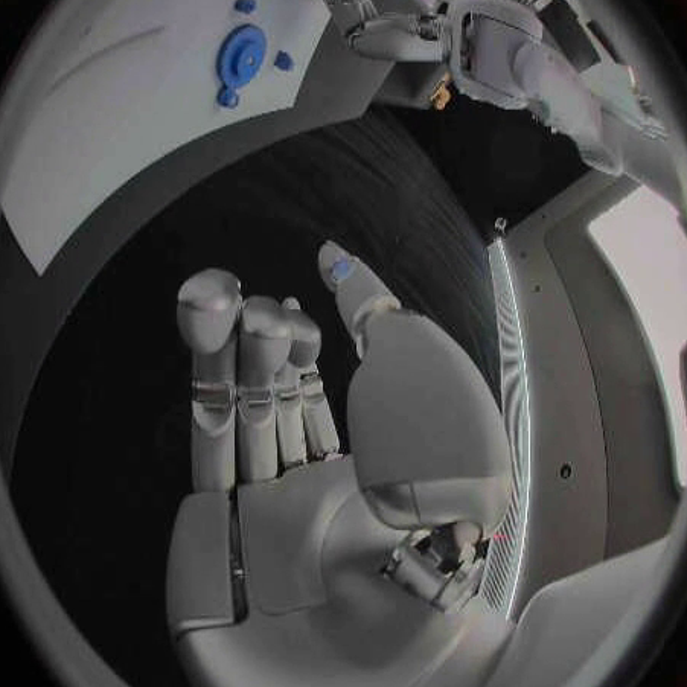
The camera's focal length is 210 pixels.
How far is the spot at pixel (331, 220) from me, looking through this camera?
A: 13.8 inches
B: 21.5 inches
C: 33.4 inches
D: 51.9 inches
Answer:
C
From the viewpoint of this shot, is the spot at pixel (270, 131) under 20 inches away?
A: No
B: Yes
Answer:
B
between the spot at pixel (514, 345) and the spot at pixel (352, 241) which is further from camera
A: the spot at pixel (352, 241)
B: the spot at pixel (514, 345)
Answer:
B
